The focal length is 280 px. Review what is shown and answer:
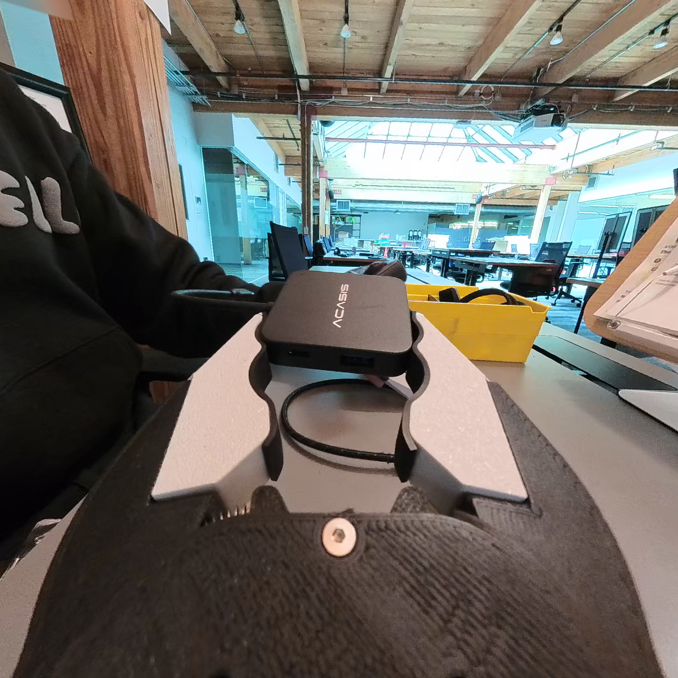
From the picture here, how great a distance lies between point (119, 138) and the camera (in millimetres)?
730

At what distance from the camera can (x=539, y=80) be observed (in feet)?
14.121

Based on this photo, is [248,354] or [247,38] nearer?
[248,354]

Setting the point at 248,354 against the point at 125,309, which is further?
the point at 125,309

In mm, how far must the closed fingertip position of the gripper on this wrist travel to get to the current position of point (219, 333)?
236

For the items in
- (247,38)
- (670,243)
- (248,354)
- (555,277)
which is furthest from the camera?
(247,38)

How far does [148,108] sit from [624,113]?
7.084 m

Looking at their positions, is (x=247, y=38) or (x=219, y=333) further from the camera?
(x=247, y=38)

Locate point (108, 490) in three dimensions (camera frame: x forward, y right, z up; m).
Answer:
(0.060, -0.049, -0.032)

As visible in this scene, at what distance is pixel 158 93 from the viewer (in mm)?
783

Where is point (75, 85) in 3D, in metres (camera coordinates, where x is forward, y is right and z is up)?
(0.696, -0.645, 0.619)

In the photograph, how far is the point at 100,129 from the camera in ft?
2.374

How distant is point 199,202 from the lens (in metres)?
4.879

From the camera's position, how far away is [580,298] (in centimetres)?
480.3

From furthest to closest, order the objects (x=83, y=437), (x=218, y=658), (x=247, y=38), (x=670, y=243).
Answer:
1. (x=247, y=38)
2. (x=670, y=243)
3. (x=83, y=437)
4. (x=218, y=658)

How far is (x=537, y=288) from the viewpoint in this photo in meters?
3.419

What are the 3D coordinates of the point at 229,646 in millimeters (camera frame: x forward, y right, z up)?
(39, -15, -42)

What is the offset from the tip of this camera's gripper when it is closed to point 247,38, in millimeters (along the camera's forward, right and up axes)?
(3588, -1205, 3935)

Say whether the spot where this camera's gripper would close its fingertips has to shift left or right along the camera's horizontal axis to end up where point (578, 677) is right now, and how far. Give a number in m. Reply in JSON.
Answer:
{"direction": "right", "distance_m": 0.031}

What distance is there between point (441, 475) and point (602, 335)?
17.47 inches

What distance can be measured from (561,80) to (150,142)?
18.530 feet

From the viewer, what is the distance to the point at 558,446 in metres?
0.289

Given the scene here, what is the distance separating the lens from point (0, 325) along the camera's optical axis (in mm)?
244

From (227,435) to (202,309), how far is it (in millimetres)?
287

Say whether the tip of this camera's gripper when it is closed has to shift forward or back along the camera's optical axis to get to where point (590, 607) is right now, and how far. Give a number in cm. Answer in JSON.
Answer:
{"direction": "back", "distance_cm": 10.8}

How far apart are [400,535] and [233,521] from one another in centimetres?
3.0

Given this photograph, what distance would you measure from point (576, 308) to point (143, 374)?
19.111 ft
